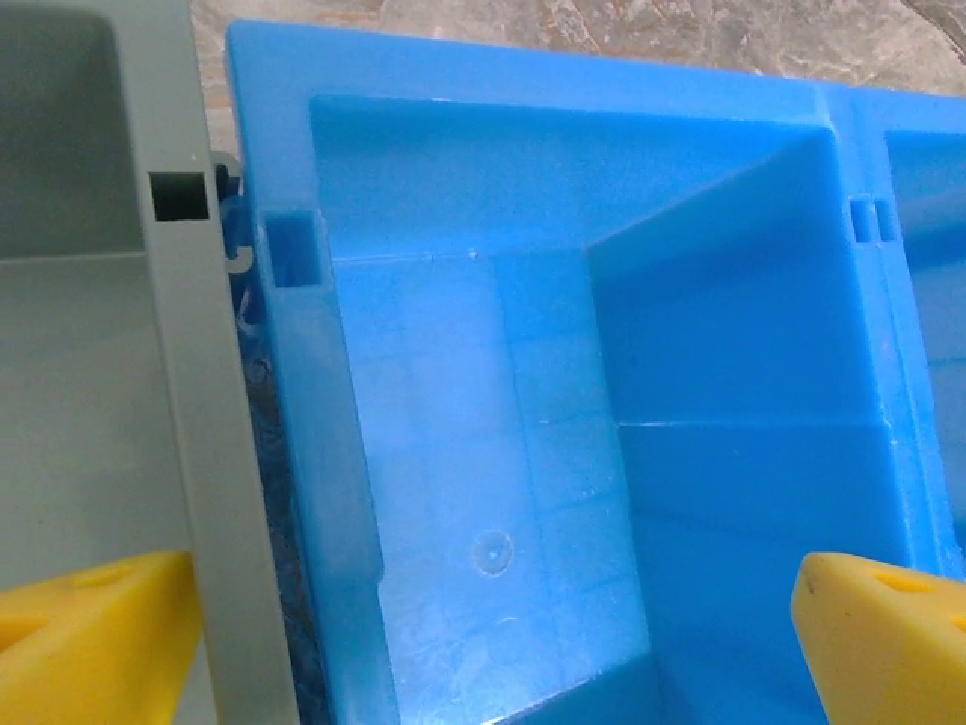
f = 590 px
<question>in this photo, which way does the grey bin at column 126, row 431 have to slide to end up at the blue bin at column 601, row 363: right or left?</question>
<answer>Right.</answer>
<question>Is advancing the gripper 180 millimetres enough to take its fingertips past the grey bin at column 126, row 431?</question>
<answer>Yes.</answer>
